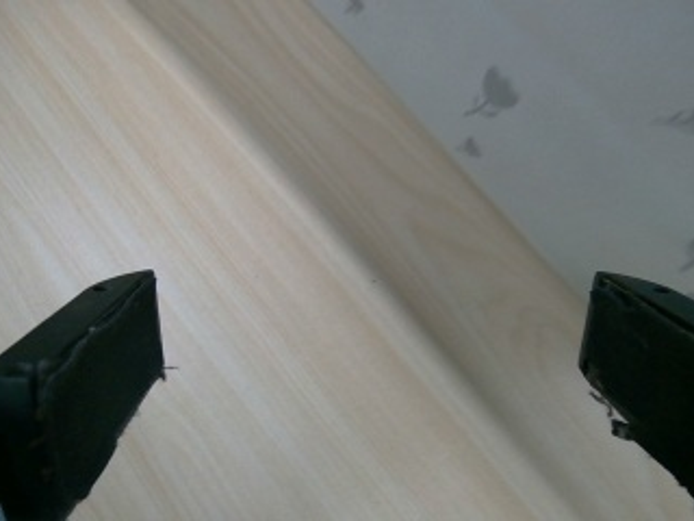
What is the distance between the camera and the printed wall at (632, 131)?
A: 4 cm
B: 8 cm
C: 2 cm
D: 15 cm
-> D
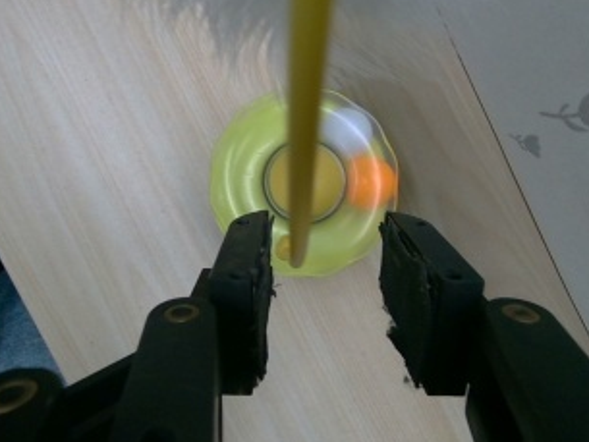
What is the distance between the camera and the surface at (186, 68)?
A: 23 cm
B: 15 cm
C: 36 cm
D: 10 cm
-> A
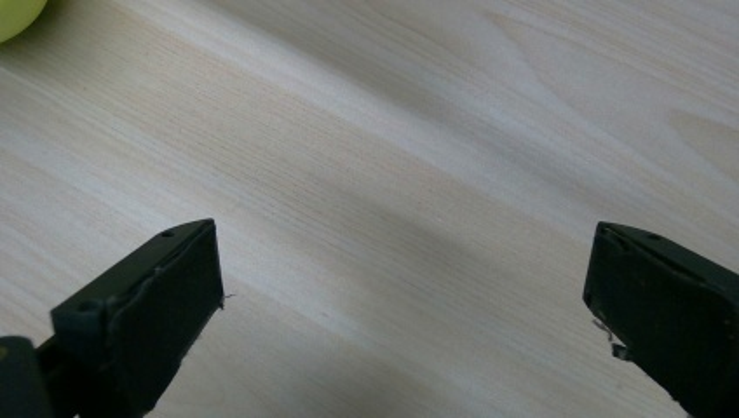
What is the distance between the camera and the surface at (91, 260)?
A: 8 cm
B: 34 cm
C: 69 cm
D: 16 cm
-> D
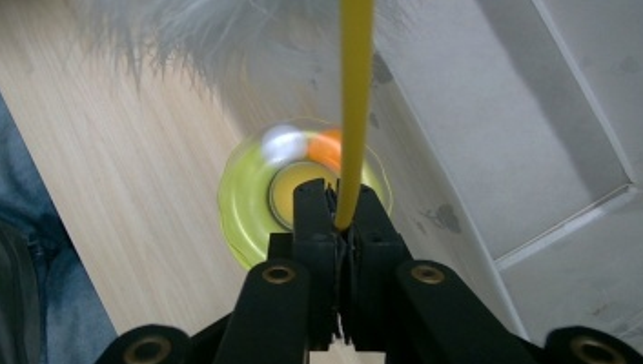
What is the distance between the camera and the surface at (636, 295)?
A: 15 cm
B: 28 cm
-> B
